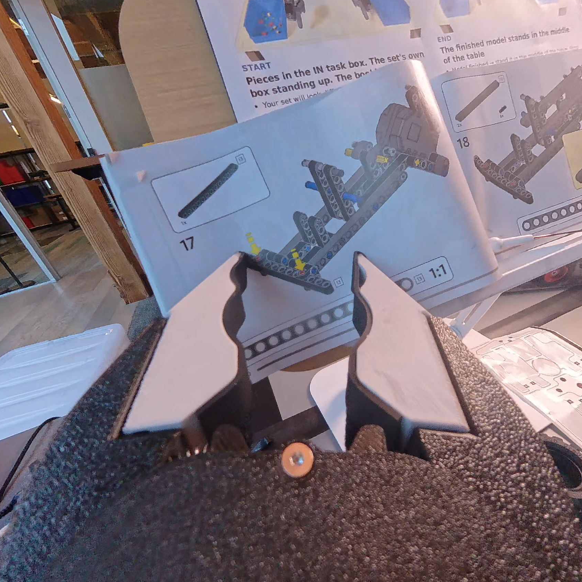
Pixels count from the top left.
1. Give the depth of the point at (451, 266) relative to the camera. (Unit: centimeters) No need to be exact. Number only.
14
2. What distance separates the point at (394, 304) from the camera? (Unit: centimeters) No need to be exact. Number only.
10
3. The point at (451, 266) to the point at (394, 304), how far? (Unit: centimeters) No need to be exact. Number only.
7
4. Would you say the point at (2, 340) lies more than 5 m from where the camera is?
nope
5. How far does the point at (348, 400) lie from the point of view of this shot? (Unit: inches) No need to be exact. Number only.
3
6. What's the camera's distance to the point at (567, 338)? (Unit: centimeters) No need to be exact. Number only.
30
